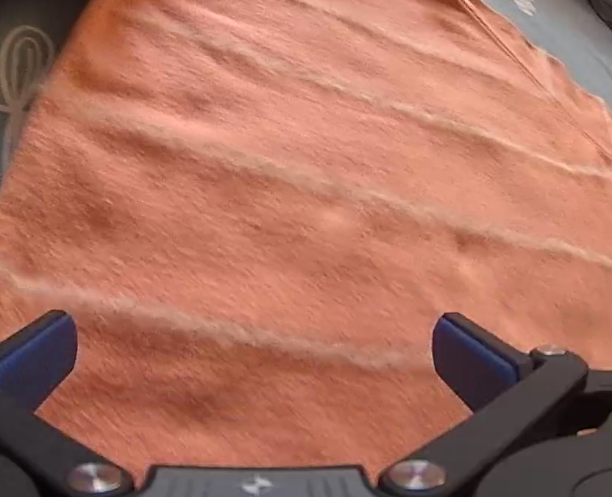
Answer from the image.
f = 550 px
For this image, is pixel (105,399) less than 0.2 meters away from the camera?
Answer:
yes
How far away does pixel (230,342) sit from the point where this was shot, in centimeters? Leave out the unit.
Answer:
19.8
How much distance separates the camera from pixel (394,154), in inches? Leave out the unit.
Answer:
12.4
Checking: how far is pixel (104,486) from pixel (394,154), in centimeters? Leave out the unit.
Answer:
27.7
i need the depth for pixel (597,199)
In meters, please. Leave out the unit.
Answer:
0.408
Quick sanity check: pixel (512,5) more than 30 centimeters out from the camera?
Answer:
yes
